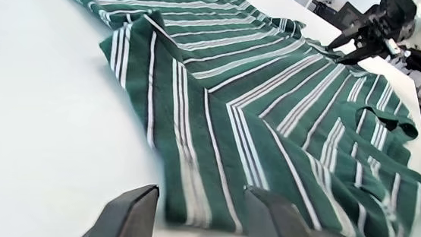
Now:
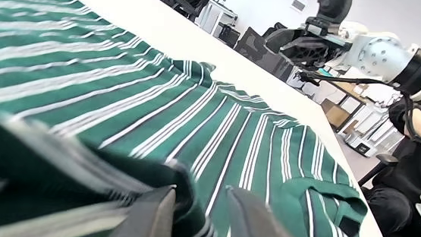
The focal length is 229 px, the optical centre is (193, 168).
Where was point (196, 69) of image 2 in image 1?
[289, 25]
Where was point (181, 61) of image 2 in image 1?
[279, 19]
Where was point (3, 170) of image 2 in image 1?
moved
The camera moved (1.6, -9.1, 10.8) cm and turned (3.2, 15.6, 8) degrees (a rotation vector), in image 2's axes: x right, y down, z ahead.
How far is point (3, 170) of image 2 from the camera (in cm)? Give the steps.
Match in image 1: it moved, so can't triangulate
Depth by eye ~ 9.0 cm
